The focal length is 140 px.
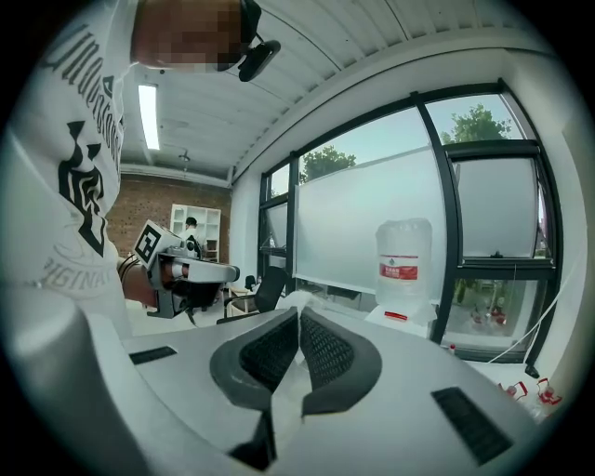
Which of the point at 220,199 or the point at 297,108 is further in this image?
the point at 220,199

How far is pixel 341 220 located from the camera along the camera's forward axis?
140.3cm

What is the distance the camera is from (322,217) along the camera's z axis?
62.78 inches

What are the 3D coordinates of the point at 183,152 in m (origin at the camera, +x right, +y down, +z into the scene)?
(-1.883, -1.392, 1.696)

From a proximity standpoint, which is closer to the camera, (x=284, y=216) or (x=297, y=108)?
(x=297, y=108)

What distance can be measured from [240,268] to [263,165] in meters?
1.96

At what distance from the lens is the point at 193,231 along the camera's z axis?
1974 mm

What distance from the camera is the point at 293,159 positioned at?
1928mm

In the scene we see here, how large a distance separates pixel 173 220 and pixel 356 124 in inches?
131.54

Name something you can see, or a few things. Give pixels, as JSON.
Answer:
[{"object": "large water jug", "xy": [403, 264]}]

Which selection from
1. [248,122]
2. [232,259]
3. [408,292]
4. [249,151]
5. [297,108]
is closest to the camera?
[408,292]

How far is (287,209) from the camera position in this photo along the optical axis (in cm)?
191.6

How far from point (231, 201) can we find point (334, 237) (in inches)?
108.86

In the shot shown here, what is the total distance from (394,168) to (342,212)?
63.8 centimetres

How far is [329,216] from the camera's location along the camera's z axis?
1516 millimetres

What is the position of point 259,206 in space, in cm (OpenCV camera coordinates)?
(-74.5, -59.4, 257.9)

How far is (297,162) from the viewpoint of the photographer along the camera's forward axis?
6.399ft

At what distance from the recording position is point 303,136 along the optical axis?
1.61 metres
